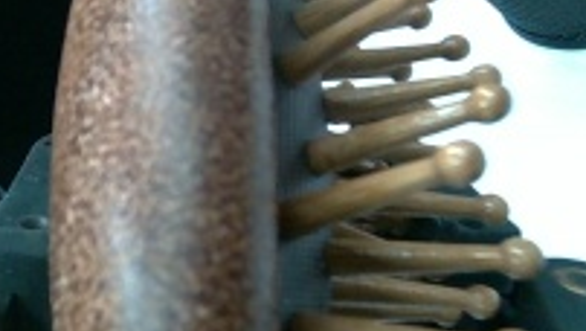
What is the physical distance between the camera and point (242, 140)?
0.055 meters

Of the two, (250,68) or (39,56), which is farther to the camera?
(39,56)

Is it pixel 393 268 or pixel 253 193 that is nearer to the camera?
pixel 253 193

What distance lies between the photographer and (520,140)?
0.249 metres

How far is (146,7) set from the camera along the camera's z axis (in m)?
0.056

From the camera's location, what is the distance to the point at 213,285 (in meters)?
0.050

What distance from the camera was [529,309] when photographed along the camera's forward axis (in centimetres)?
7.9

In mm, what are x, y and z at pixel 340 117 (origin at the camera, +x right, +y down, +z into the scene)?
(6, -6, 85)

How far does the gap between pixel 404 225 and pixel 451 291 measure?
12 millimetres

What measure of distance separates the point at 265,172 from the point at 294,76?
21 millimetres

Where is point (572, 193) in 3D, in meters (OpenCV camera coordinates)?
(0.089, 0.009, 0.227)

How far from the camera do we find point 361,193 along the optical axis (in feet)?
0.225

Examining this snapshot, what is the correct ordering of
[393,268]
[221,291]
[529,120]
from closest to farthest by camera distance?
[221,291]
[393,268]
[529,120]

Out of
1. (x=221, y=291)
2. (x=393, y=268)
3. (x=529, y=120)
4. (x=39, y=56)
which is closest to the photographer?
(x=221, y=291)

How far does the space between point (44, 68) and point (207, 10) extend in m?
1.265

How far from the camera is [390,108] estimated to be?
83 mm

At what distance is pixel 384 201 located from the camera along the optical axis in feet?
0.227

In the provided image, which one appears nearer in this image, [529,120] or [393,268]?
[393,268]

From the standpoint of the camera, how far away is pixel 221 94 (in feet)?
0.179

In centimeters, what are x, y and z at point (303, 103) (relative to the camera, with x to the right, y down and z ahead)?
(0.1, -0.7, 7.6)

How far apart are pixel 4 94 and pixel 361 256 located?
1241 millimetres

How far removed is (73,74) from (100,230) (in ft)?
0.052
